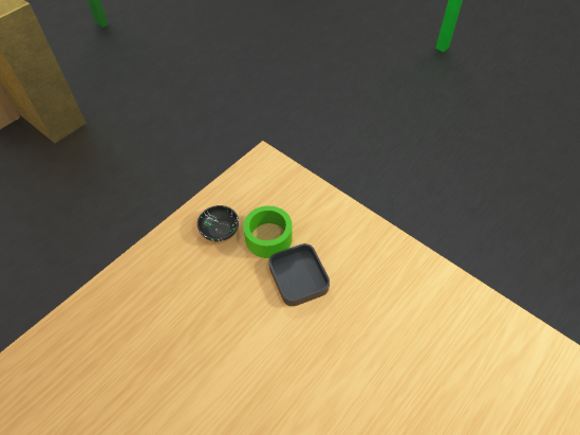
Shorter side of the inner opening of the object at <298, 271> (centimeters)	9.0cm
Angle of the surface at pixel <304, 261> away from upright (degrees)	90 deg
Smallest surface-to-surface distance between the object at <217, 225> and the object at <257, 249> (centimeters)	1.5cm
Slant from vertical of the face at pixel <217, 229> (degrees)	90 deg
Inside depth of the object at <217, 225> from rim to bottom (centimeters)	2.5cm
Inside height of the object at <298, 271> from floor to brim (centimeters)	2.0cm
